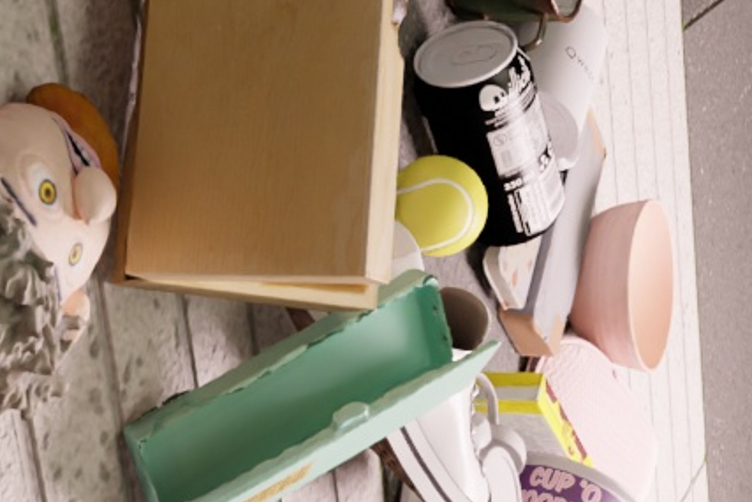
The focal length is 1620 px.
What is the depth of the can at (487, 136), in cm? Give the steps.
Edges: (454, 23), (523, 243)
True span ≈ 15.8 cm
Span in pixels = sqrt((523 - 454)^2 + (243 - 23)^2) = 231 px
Distance = focal length * true span / span in pixels = 1620 * 15.8 / 231 = 110.8 cm
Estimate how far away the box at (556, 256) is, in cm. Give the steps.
Edges: (591, 113), (534, 360)
True span ≈ 20.1 cm
Span in pixels = sqrt((591 - 534)^2 + (360 - 113)^2) = 253 px
Distance = focal length * true span / span in pixels = 1620 * 20.1 / 253 = 128.7 cm
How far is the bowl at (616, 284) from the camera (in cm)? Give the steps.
Edges: (652, 199), (620, 366)
True span ≈ 14.5 cm
Span in pixels = sqrt((652 - 620)^2 + (366 - 199)^2) = 170 px
Distance = focal length * true span / span in pixels = 1620 * 14.5 / 170 = 138.2 cm
